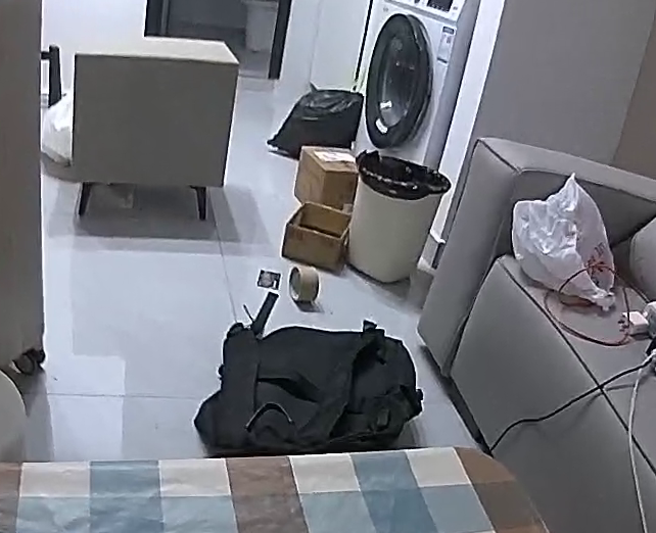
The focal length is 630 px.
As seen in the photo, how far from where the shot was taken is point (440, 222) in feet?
5.922

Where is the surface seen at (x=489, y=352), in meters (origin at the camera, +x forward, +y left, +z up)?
(1.155, -0.307, -0.152)

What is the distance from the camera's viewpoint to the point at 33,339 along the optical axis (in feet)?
3.458

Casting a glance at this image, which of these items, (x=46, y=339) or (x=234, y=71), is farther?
(x=234, y=71)

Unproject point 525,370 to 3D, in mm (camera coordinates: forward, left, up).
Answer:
(1034, -342, -163)

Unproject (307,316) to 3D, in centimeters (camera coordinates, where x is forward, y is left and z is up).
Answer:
(147.3, 4.9, -11.6)

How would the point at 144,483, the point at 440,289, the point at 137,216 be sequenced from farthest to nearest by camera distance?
1. the point at 137,216
2. the point at 440,289
3. the point at 144,483

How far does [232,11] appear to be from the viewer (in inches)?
177.07

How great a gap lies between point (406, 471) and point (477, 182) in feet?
2.472

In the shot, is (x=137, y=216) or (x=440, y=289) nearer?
(x=440, y=289)

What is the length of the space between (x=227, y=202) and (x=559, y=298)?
1.180 metres

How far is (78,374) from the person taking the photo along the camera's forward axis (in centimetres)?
113.3

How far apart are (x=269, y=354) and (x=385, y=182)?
1.946ft

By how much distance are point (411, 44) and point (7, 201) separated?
1453mm

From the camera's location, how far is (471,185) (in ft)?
4.124

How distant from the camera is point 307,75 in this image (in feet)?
11.064

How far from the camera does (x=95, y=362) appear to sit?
1173 millimetres

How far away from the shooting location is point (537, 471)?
96.3 centimetres

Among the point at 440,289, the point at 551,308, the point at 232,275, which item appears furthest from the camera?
the point at 232,275

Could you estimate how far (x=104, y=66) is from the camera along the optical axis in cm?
148.9

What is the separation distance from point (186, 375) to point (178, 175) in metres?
0.719

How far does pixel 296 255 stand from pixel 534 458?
903mm

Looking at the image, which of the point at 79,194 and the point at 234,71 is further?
the point at 79,194
